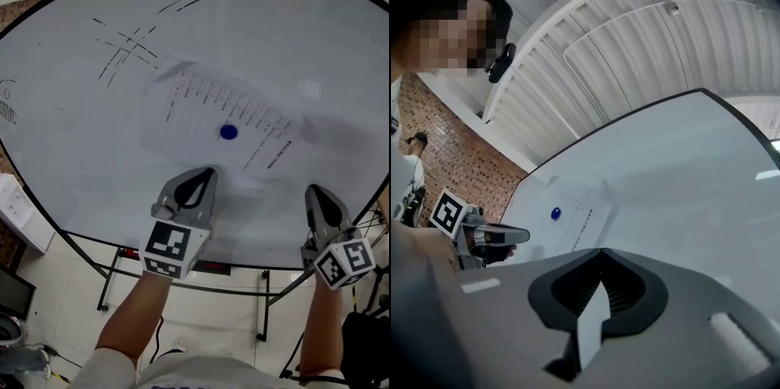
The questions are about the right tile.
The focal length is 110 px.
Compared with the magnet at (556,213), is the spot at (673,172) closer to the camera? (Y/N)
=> Y
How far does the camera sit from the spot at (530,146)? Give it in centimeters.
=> 222.0 centimeters
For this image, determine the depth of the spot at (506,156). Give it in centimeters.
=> 195.1 centimeters
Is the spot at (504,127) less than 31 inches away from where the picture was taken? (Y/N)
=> N
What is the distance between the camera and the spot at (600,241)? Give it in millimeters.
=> 158 millimeters
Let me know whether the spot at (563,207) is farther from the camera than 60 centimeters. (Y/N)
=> N
